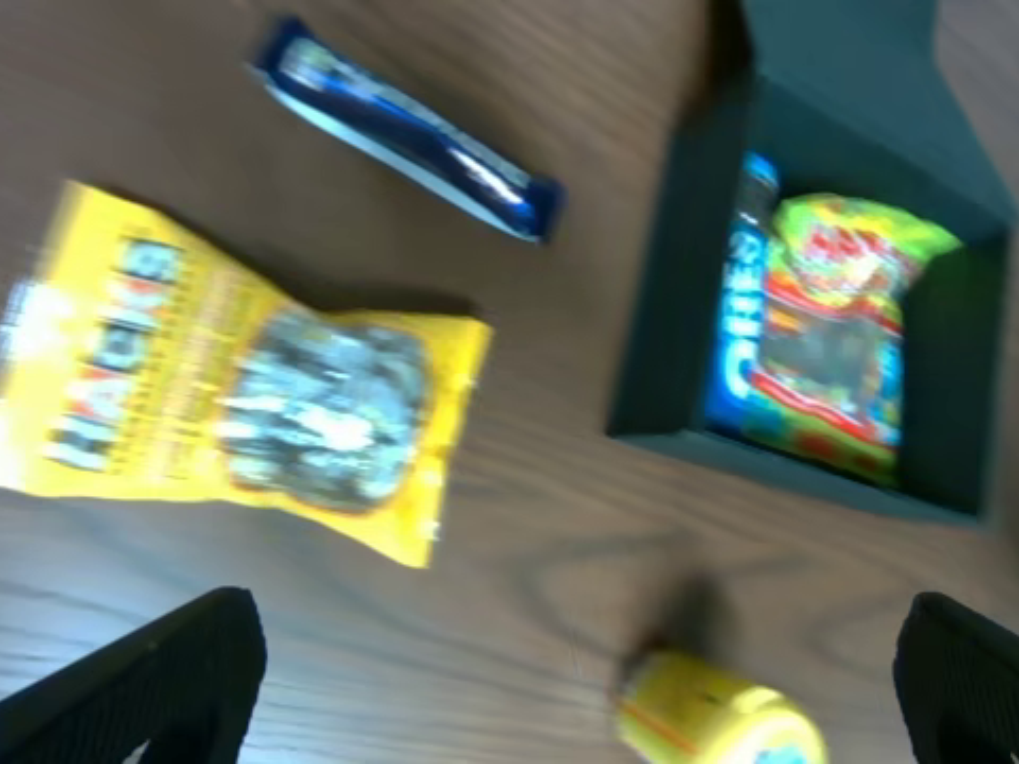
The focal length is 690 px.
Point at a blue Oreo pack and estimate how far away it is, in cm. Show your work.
Location: (330, 92)
Opposite edges: (266, 46), (551, 227)
Apparent size = sqrt((551 - 266)^2 + (227 - 46)^2) = 338 px
True size: about 14.6 cm
Distance from the camera = focal length * true size / apparent size = 690 * 14.6 / 338 = 29.8 cm
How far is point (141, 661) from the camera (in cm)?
7.1
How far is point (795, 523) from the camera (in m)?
0.412
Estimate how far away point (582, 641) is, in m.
0.347
